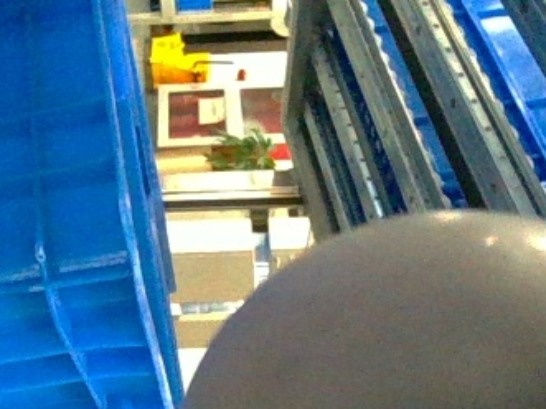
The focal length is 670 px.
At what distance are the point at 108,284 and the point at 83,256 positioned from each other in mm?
13

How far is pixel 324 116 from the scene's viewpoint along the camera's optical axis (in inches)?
43.25

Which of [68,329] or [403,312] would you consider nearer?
[403,312]

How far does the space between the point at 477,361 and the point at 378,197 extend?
935mm

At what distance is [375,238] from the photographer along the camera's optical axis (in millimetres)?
80

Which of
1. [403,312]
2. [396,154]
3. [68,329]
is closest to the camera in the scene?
[403,312]

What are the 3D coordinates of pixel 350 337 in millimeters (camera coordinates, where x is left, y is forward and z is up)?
(-8, 70, -14)

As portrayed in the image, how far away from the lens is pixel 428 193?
0.868 m

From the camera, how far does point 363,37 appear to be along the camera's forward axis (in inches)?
38.33

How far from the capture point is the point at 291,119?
116.8cm

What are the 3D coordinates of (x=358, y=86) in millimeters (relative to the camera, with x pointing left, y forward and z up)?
(-120, 1018, 168)

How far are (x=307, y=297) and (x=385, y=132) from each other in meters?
0.865

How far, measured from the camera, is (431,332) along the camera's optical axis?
2.71 inches

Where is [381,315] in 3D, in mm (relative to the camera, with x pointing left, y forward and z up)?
(-11, 71, -12)

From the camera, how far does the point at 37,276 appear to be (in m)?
0.196

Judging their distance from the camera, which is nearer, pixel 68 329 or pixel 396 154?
pixel 68 329

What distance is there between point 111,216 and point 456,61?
1.868ft

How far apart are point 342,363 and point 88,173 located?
160 millimetres

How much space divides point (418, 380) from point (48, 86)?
0.671 ft

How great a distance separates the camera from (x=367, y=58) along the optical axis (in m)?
0.953

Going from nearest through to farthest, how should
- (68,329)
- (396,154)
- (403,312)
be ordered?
1. (403,312)
2. (68,329)
3. (396,154)

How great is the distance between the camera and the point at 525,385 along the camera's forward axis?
0.214 feet

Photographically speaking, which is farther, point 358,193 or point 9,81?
point 358,193
